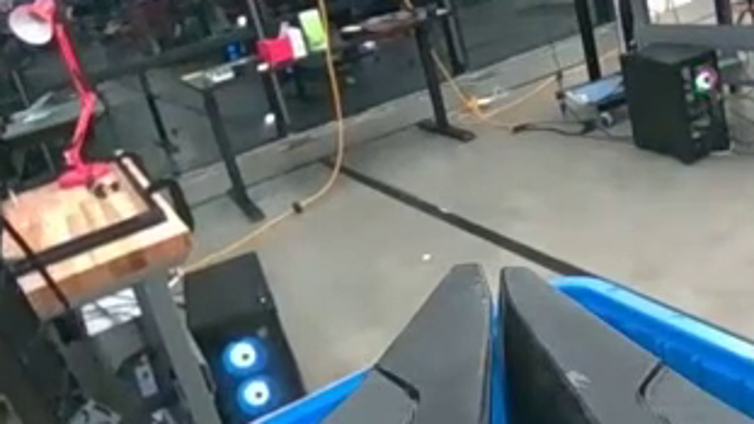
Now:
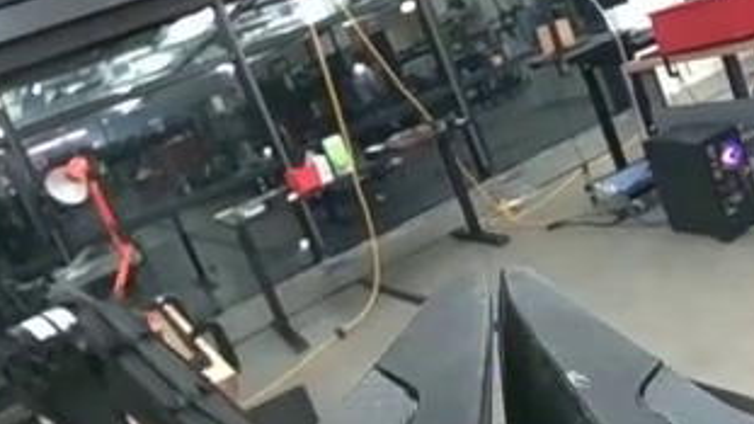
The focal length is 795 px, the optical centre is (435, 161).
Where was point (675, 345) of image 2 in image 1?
[622, 256]
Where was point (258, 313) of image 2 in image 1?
[216, 180]
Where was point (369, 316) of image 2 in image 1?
[328, 194]
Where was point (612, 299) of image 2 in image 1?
[568, 206]
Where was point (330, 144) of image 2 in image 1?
[306, 18]
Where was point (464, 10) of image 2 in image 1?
out of view
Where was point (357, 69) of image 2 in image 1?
out of view
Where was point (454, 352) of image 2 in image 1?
on the gripper
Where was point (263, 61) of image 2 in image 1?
out of view
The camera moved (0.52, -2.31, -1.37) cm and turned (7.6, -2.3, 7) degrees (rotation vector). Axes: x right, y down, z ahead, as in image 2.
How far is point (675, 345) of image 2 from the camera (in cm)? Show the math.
Same point in image 1: (622, 256)
Lens distortion: small
With the camera's turn undone = (622, 256) rotated by (-7.6, 2.3, -7) degrees = (678, 340)
Parallax in y = 340 − 345 = -5 px, too small to triangulate
Estimated depth ≈ 287.6 cm
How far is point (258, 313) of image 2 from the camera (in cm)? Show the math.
Same point in image 1: (216, 180)
Lens distortion: small
With the camera's turn undone = (216, 180) rotated by (-7.6, 2.3, -7) degrees = (258, 310)
Parallax in y = 310 − 313 = -3 px, too small to triangulate
Estimated depth ≈ 506.4 cm
